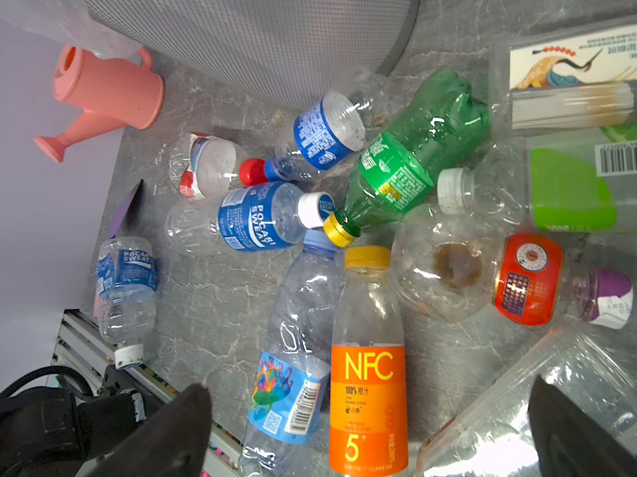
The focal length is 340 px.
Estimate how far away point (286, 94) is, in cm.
33.0
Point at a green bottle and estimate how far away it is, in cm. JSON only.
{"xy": [441, 127], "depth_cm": 25.2}
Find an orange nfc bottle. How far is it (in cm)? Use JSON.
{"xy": [369, 417], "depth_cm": 23.6}
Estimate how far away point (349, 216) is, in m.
0.293
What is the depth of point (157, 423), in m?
0.077
